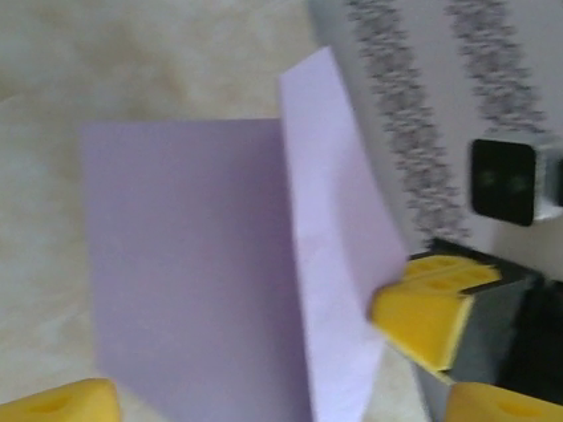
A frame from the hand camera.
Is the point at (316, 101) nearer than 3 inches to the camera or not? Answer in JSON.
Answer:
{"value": false}
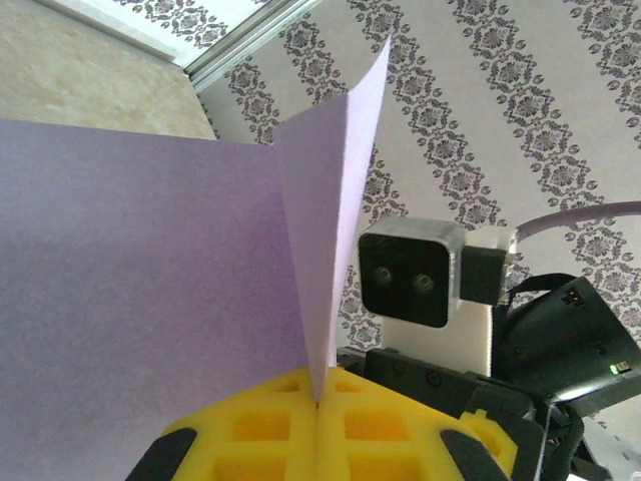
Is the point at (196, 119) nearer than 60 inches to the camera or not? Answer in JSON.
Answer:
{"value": true}
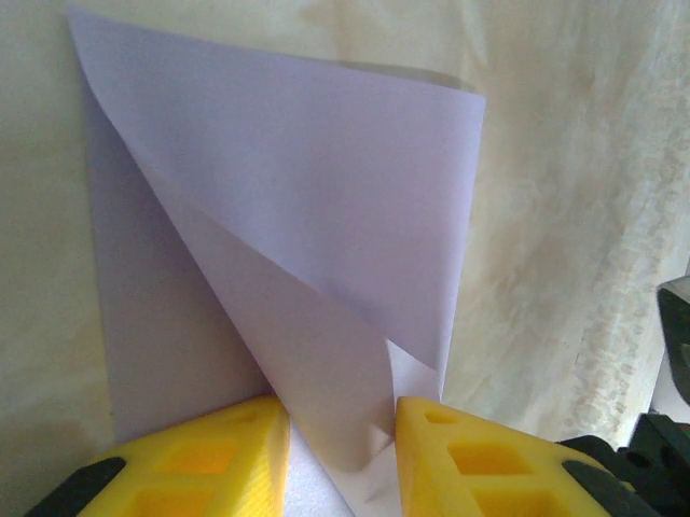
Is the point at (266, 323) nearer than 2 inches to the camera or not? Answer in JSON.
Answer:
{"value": false}
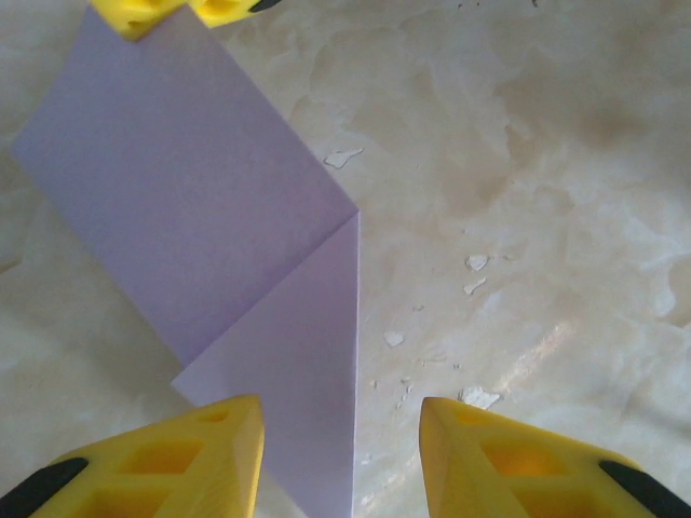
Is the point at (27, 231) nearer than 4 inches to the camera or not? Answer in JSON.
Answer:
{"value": false}
